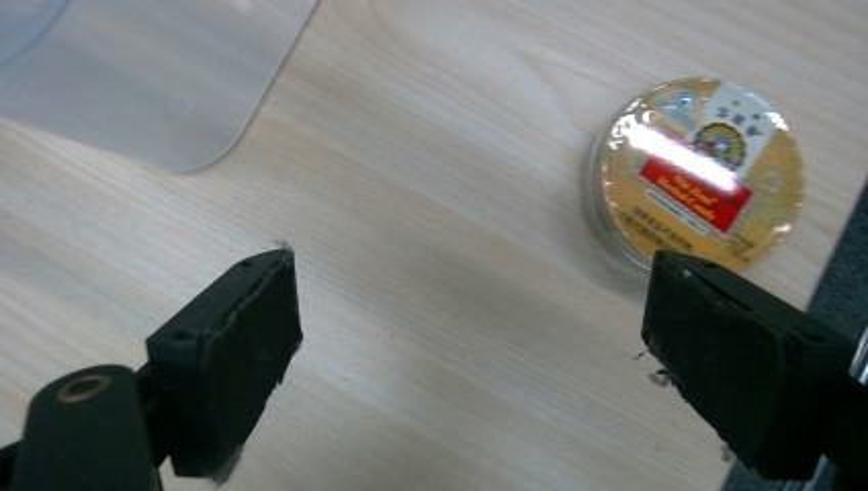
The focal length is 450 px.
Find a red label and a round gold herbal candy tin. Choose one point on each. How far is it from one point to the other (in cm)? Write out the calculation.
Red label: pixel (715, 197), depth ~ 15.1 cm
Round gold herbal candy tin: pixel (697, 160), depth ~ 15.2 cm
Offset across the image ~ 1.4 cm
Depth offset = 15.2 - 15.1 = 0.1 cm
Total distance = sqrt(offset across the image**2 + depth offset**2) = sqrt(1.4**2 + 0.1**2) = 1.4 cm
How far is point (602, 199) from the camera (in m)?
0.153
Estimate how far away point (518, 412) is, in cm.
17.0
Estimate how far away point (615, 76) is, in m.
0.178
